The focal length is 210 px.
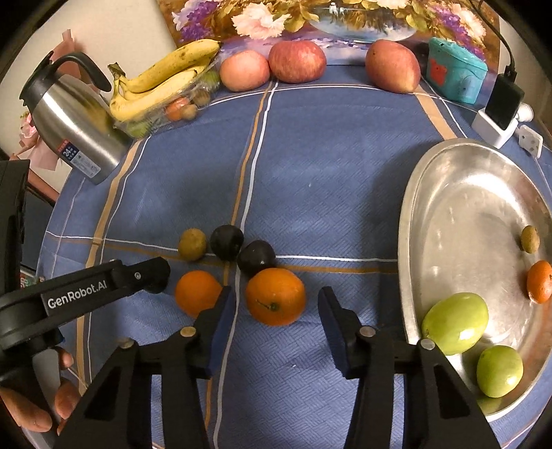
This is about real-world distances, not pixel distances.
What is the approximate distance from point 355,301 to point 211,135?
8.98 inches

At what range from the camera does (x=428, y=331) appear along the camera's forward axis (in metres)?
0.087

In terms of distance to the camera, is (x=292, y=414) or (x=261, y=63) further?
(x=261, y=63)

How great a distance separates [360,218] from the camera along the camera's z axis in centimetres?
14.6

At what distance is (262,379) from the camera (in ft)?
0.395

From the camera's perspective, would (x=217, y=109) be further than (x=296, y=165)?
Yes

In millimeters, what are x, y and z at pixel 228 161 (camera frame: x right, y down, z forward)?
(-46, -75, 197)

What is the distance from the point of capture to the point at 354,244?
5.51 inches

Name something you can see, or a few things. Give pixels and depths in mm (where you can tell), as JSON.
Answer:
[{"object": "charger", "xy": [500, 104]}, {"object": "metal tray", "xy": [449, 207], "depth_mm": 129}, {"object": "steel jug", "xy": [76, 128]}, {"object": "mango", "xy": [393, 66]}, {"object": "small brown fruit", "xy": [530, 238]}, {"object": "tangerine", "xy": [540, 282]}]

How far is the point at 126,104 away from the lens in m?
0.217

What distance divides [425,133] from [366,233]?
0.137 m

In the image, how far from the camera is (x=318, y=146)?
0.178 metres

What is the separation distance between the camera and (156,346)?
0.224ft

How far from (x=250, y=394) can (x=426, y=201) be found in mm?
187

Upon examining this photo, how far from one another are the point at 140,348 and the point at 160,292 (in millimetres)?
104

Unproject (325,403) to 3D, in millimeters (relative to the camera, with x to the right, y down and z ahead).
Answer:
(33, 109, 105)

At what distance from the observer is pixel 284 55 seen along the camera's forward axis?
19.4cm

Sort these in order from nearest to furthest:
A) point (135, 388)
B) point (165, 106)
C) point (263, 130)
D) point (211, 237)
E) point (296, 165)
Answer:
point (135, 388) → point (211, 237) → point (296, 165) → point (263, 130) → point (165, 106)
